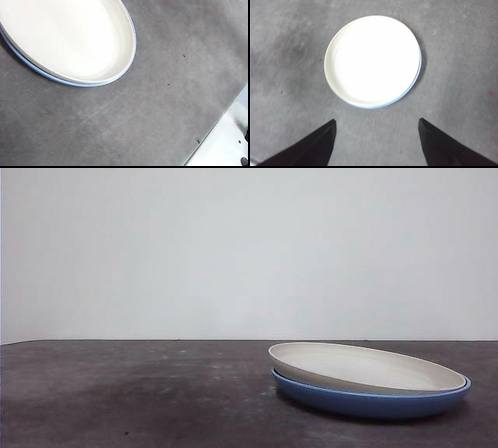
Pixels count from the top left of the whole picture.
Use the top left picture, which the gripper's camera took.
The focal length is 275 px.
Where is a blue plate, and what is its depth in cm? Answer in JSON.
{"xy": [37, 69], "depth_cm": 33.8}
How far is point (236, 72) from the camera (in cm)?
56.8
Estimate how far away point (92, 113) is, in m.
0.374
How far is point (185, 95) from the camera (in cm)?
47.2
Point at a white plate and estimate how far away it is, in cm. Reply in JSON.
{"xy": [63, 28], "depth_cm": 39.0}
